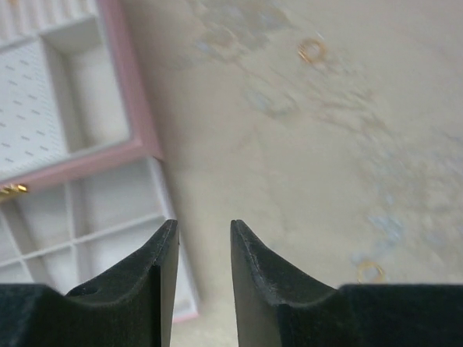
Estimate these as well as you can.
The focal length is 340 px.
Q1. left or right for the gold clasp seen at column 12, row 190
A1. left

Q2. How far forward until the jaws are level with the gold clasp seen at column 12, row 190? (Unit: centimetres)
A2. approximately 7 centimetres

